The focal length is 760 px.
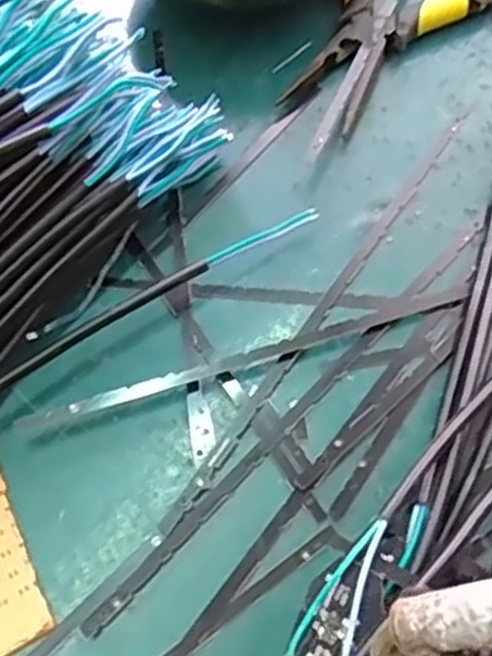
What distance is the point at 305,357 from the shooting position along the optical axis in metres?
0.289

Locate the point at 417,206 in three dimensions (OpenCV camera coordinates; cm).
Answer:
(7.1, -5.0, 31.4)

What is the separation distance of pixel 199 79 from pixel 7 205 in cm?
11.9

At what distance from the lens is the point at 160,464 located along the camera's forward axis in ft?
0.897

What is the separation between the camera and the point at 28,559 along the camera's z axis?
26.0 cm

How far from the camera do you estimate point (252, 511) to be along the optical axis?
0.869 ft

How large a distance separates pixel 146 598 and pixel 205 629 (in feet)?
0.070

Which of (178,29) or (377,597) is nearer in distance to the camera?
(377,597)

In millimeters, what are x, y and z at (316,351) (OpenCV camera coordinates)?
(27, 9, 290)

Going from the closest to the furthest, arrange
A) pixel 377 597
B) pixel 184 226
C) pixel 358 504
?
pixel 377 597 → pixel 358 504 → pixel 184 226

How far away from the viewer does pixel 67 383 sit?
0.938 feet

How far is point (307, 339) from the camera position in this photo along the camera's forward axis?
288 millimetres

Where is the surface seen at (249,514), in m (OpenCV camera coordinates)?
(0.001, 0.062, 0.265)

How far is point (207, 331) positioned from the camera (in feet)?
0.955

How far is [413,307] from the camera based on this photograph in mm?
294

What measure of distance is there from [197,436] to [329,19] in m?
0.206

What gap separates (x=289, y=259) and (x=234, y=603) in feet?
0.420

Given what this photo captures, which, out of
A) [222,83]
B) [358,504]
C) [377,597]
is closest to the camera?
[377,597]

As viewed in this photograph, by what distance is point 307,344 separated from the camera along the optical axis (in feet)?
0.945

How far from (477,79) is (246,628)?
0.250 metres

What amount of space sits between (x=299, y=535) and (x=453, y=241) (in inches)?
5.12

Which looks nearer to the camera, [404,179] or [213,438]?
[213,438]

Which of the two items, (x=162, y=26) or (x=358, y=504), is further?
(x=162, y=26)
